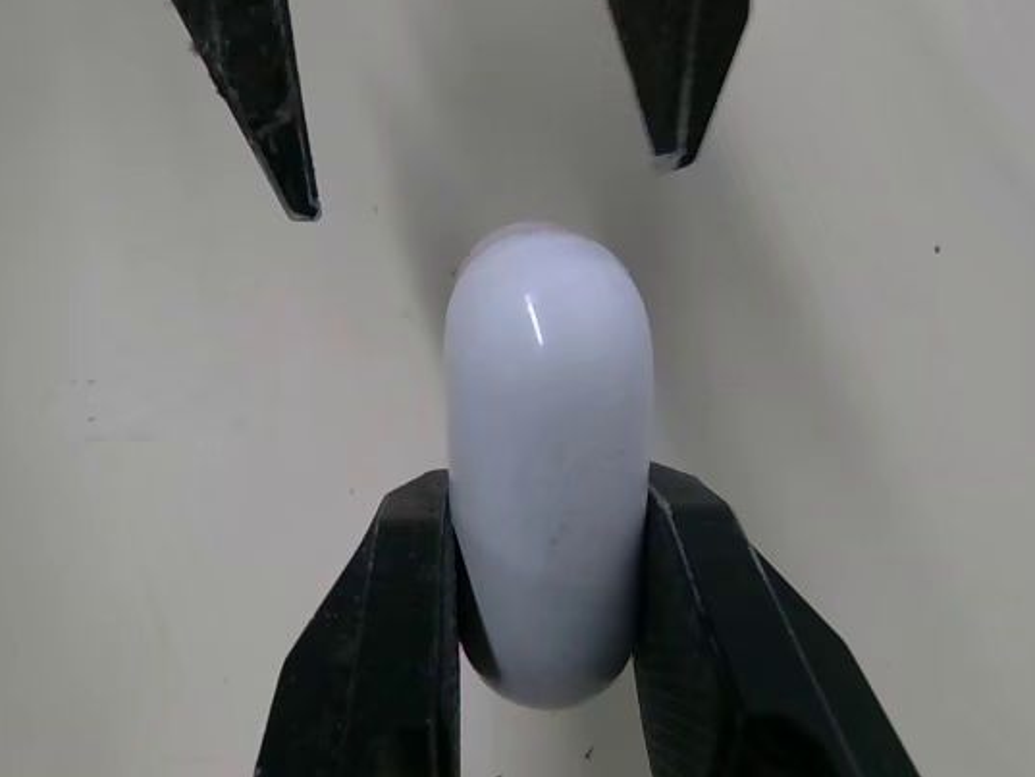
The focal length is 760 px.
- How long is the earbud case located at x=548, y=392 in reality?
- 50 millimetres
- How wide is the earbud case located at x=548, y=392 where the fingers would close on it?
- 20 millimetres
